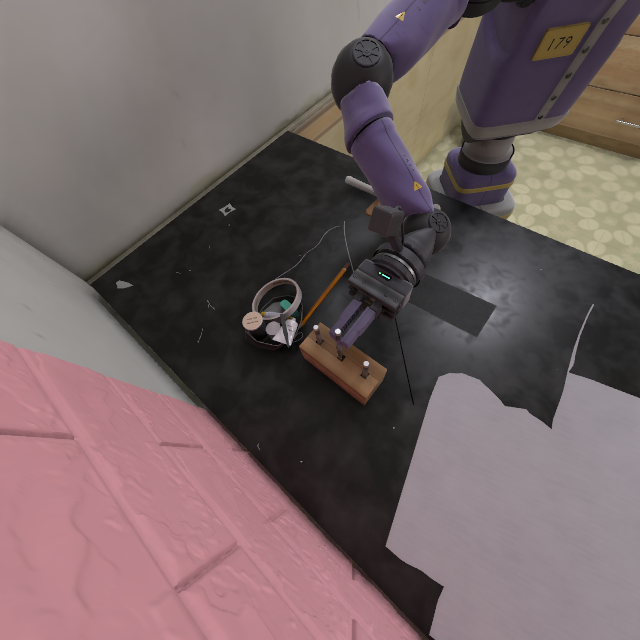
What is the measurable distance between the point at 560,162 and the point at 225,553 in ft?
7.609

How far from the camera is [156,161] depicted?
2.033 ft

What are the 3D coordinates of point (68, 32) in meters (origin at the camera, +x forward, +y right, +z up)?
(0.430, -0.388, 0.444)

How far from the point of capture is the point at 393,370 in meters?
0.432

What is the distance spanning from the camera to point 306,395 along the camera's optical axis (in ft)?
1.406

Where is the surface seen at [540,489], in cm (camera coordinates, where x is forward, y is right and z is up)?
(34.7, 27.5, -21.1)

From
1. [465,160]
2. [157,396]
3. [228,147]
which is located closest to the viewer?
[157,396]

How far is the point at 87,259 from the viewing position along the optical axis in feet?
2.033

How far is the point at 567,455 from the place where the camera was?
1.179 feet

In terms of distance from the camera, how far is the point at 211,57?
59.3 centimetres

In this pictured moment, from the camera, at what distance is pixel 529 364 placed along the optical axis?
415mm

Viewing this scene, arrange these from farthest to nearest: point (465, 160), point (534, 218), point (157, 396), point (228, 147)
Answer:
point (534, 218) > point (228, 147) > point (465, 160) > point (157, 396)

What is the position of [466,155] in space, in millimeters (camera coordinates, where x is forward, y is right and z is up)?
(683, 360, 404)

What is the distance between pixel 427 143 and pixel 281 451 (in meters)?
1.918

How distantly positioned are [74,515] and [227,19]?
0.848 m

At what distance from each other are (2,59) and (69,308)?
0.374m

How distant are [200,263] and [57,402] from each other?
1.432 feet

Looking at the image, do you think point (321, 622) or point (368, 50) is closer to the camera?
point (321, 622)

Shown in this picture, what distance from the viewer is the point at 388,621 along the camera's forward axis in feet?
0.900

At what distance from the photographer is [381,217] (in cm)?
26.3

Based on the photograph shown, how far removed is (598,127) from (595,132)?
2.6cm

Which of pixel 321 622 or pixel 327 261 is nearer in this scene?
pixel 321 622
